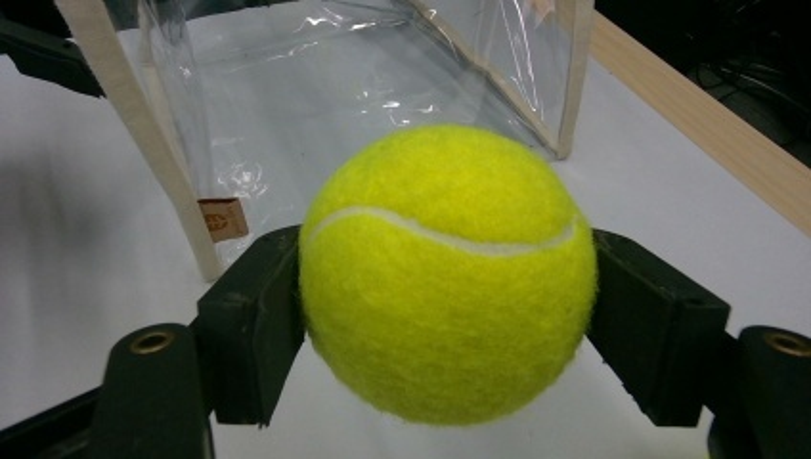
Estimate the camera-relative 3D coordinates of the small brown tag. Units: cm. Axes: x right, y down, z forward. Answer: [-8.6, -0.5, 19.6]
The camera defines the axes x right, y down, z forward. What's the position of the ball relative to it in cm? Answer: [0.7, 0.8, 6.9]
